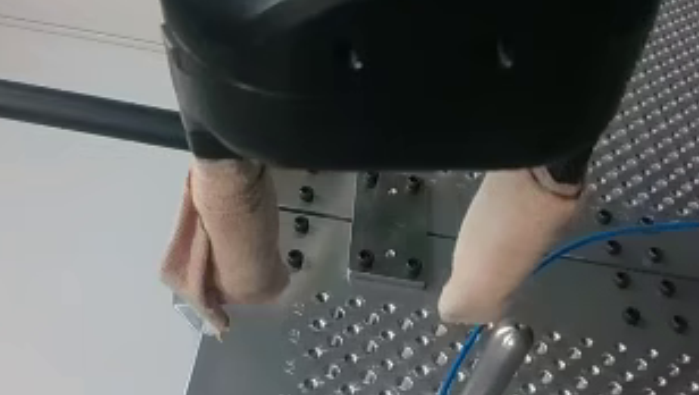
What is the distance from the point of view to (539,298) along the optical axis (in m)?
0.432

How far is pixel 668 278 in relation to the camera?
466mm

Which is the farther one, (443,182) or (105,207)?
(105,207)

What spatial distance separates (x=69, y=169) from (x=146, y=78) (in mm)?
332

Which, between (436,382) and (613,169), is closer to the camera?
(436,382)

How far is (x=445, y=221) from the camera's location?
0.469 meters

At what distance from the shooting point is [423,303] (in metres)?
0.413

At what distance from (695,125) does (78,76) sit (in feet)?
4.497

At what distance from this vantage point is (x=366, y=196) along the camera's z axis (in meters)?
0.467

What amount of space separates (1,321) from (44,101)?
74.1 centimetres

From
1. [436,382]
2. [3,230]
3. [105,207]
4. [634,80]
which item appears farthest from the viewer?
[105,207]

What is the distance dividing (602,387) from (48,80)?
1.490m

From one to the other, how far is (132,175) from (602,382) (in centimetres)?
120.6

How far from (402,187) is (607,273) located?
0.146 metres

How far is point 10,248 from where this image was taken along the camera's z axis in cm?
123.8

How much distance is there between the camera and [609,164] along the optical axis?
21.66 inches

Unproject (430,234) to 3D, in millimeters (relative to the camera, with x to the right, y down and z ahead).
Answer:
(54, 25, 458)

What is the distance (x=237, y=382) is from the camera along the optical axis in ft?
1.155

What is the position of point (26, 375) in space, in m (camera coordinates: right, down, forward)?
(-0.510, 0.281, 1.066)

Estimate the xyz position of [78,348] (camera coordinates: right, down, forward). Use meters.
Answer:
(-0.446, 0.248, 1.115)

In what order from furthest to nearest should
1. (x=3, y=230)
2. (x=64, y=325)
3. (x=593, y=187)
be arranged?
(x=3, y=230) > (x=64, y=325) > (x=593, y=187)

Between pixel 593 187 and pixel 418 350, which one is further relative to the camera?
pixel 593 187

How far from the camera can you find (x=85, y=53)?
5.458 feet
